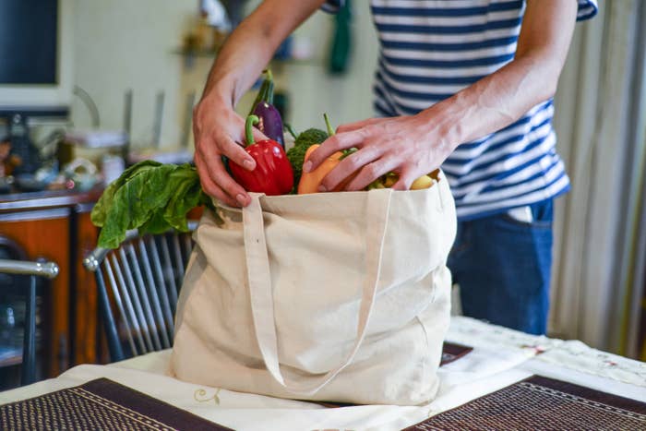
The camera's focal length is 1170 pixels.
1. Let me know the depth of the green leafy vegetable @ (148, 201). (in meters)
Estimated at 1.66m.
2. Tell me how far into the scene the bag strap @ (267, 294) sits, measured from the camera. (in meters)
Somewhere near 1.49m.
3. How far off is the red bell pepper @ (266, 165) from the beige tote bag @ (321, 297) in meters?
Straight line: 0.20m.
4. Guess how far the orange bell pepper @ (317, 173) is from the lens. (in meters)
Somewhere near 1.54m.
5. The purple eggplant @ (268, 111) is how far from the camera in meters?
1.68m or so.
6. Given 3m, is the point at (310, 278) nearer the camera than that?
Yes.
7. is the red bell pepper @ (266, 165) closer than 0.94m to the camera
No.
